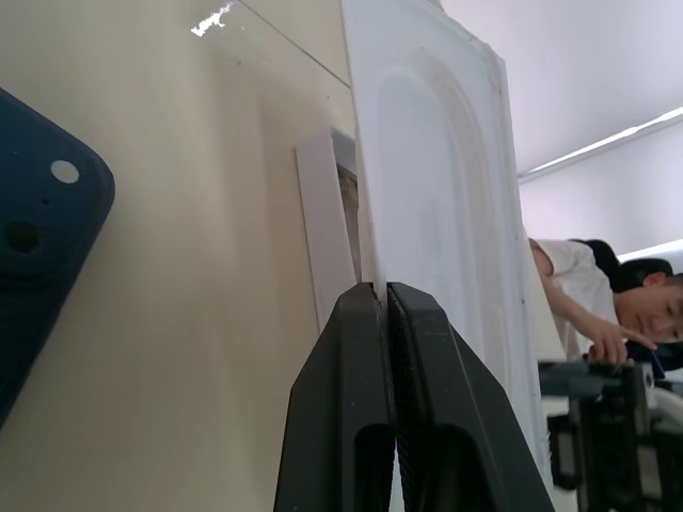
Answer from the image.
How far is the phone at (44,223) from me, looking through this camera? Reply in plain English. Answer: The photo places the phone at (44,223) at a depth of 10.0 cm.
Pick the farther one: the spot at pixel (501,289) or the spot at pixel (382,286). Reply in plain English. Answer: Checking the spot at pixel (501,289) against the spot at pixel (382,286), the farther from the camera turns out to be the spot at pixel (501,289).
camera to the spot at pixel (620,446) distance pls
Reply in plain English. Answer: Looking through the camera, the spot at pixel (620,446) is about 17.4 cm away.
How far away does the spot at pixel (434,191) sit from the point where this was shot? Reply in plain English. Answer: Seen from the camera, the spot at pixel (434,191) lies at a depth of 15.9 cm.
Distance from the phone at (44,223) to the spot at pixel (620,446)? Reply in plain English. Answer: The distance separating the spot at pixel (620,446) and the phone at (44,223) is roughly 22.0 cm.
Which has the larger distance to the camera, the spot at pixel (221,123) or the spot at pixel (382,288)? Reply in plain English. Answer: Comparing the spot at pixel (382,288) and the spot at pixel (221,123), the more distant object is the spot at pixel (221,123).
